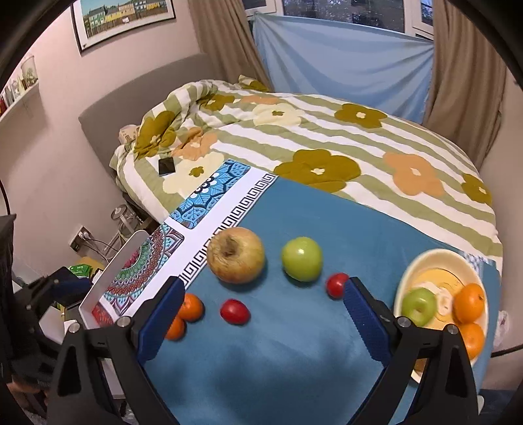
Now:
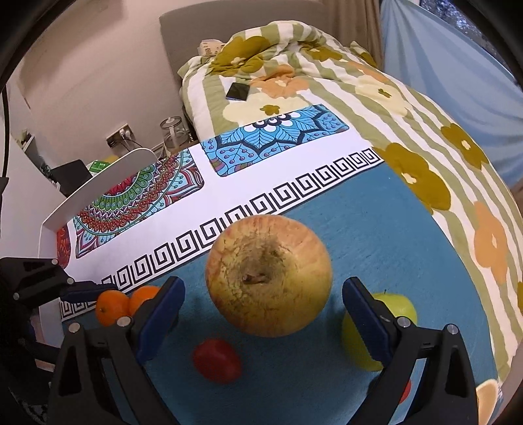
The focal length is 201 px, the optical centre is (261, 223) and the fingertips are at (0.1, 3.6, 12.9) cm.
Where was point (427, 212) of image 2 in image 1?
[325, 192]
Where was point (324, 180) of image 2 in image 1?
[246, 205]
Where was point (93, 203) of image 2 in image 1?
[116, 278]
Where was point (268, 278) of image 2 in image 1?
[234, 251]
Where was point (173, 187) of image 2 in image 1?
[167, 246]
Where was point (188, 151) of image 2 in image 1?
[164, 223]
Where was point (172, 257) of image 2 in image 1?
[186, 279]
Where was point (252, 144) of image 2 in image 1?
[200, 204]
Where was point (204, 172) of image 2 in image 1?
[181, 231]
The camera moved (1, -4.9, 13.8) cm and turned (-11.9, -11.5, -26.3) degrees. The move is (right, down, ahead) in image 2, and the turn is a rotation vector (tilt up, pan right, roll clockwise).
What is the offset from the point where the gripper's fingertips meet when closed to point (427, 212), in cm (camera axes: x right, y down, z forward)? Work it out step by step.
Same point in image 1: (325, 192)
Lens distortion: too large to triangulate
Estimated depth ≈ 16.6 cm
Right of the camera ≈ 18.4 cm
Down from the camera ≈ -1.2 cm
From the fingertips = (right, down, depth) - fingertips = (18.4, -1.2, 16.6) - (0.1, 3.6, 12.9) = (18.3, -4.8, 3.7) cm
If I closed now, would that point be between the fingertips? no
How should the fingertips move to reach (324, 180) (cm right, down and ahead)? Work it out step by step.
Same point in image 1: (246, 205)
Lens distortion: too large to triangulate
Estimated depth ≈ 18.8 cm
Right of the camera ≈ 6.2 cm
Down from the camera ≈ -4.3 cm
From the fingertips = (right, down, depth) - fingertips = (6.2, -4.3, 18.8) - (0.1, 3.6, 12.9) = (6.1, -7.9, 5.9) cm
If I closed now, would that point be between the fingertips? no
